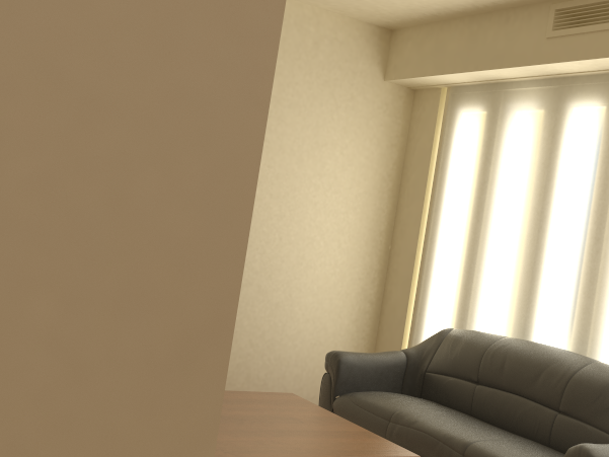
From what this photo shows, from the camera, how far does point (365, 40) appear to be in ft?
22.4

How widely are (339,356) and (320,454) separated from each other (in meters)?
1.93

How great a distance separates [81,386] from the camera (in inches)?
21.9

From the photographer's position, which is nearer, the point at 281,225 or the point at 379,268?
the point at 281,225

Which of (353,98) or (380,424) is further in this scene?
(353,98)

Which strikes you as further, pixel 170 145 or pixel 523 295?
pixel 523 295

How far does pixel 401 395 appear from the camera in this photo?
551 cm

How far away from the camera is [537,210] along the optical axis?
5692 mm

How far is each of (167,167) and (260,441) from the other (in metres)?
3.37

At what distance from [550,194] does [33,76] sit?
17.6 ft

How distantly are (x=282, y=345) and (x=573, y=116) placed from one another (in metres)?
2.69

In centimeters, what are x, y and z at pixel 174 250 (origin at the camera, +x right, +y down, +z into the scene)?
(-8, 1, 58)

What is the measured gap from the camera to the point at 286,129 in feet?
21.5

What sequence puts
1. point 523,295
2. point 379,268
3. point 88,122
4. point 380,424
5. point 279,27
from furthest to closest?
point 379,268 > point 523,295 > point 380,424 > point 279,27 > point 88,122

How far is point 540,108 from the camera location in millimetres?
5786

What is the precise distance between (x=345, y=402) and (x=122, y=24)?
16.6 feet

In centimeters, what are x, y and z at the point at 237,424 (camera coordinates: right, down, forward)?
(-30, 87, 405)

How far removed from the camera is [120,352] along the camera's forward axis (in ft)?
1.85

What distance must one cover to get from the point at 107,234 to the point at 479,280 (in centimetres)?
570

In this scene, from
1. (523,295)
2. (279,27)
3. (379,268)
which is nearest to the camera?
(279,27)

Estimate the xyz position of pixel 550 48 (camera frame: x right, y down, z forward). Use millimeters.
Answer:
(1499, -1099, 5376)

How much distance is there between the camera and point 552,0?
17.8ft

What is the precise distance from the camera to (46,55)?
1.73ft
